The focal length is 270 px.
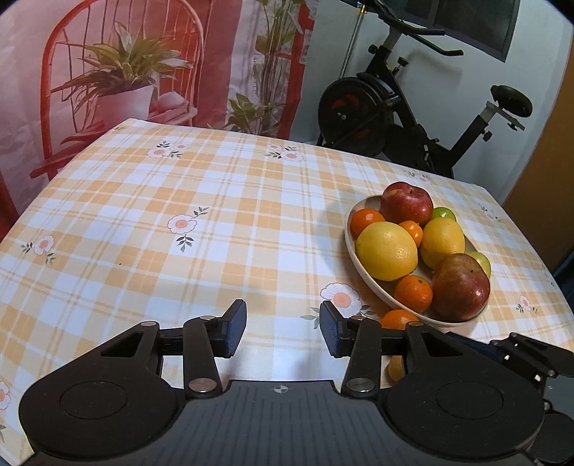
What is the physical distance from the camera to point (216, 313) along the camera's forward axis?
20.3cm

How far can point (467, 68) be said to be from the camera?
35.33 inches

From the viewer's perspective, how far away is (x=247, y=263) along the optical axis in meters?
0.25

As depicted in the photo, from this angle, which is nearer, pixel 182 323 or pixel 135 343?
pixel 135 343

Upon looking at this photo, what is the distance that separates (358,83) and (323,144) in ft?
1.44

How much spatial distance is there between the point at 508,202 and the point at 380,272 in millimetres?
811

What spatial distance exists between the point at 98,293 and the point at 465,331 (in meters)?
0.36

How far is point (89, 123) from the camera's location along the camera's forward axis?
41.0cm

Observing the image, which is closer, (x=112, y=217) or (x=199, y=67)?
(x=112, y=217)

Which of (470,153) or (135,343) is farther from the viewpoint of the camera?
(470,153)

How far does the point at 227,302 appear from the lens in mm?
213

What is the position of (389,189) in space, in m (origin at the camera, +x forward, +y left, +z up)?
(0.293, -0.128, 0.063)

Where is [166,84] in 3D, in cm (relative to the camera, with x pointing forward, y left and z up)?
(51.4, 27.0, 37.5)

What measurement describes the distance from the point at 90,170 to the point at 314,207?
0.33m

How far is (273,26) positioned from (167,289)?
834mm

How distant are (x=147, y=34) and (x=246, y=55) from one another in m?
0.34

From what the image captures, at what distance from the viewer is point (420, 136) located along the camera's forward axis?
3.048ft

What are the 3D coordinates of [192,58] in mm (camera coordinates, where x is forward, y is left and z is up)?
(520, 218, 452)

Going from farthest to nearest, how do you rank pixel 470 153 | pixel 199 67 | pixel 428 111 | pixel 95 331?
pixel 428 111, pixel 470 153, pixel 199 67, pixel 95 331

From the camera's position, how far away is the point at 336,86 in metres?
1.26

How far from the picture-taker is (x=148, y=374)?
60 millimetres

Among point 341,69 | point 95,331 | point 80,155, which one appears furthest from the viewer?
point 341,69

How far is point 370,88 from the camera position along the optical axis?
1.11 meters
